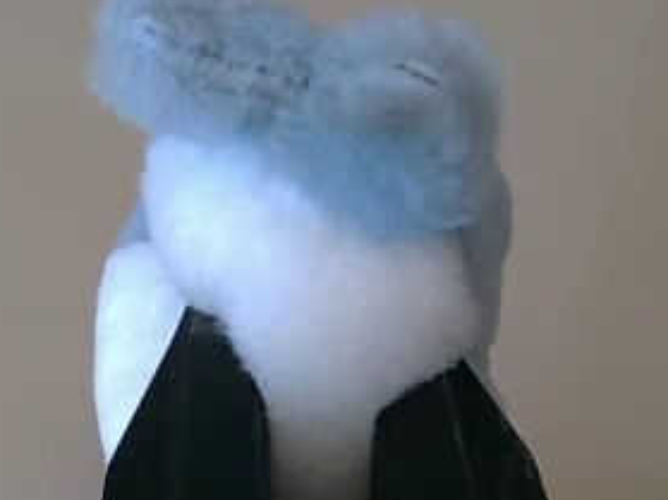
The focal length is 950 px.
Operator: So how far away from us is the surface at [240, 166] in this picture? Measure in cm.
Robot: 9.4
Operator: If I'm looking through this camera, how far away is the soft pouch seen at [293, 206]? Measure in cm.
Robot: 9.3
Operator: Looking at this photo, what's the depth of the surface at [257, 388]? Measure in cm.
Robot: 9.2
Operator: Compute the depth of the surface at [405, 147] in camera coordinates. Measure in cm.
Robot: 9.0
